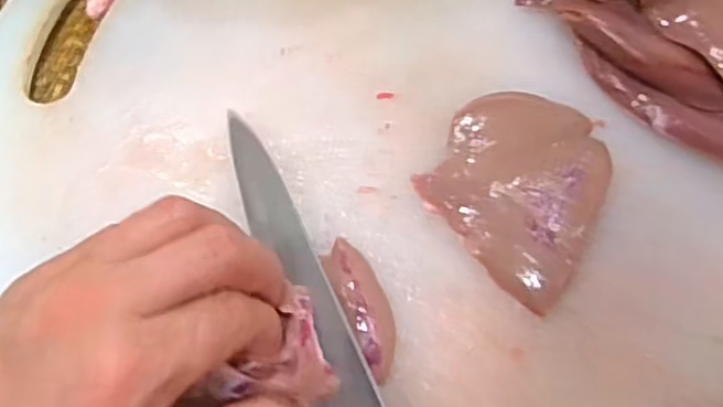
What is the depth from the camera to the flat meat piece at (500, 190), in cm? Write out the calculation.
Edges: (589, 118), (487, 271)
True size across the line of sight ~ 7.7 cm
Size in the image = sqrt((589 - 487)**2 + (271 - 118)**2) = 184 px
Focal length ~ 740 px
Depth = focal length * true size / size in the image = 740 * 7.7 / 184 = 31.0 cm
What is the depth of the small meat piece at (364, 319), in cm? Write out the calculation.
Edges: (334, 241), (392, 367)
True size across the line of sight ~ 5.3 cm
Size in the image = sqrt((392 - 334)**2 + (367 - 241)**2) = 139 px
Depth = focal length * true size / size in the image = 740 * 5.3 / 139 = 28.2 cm
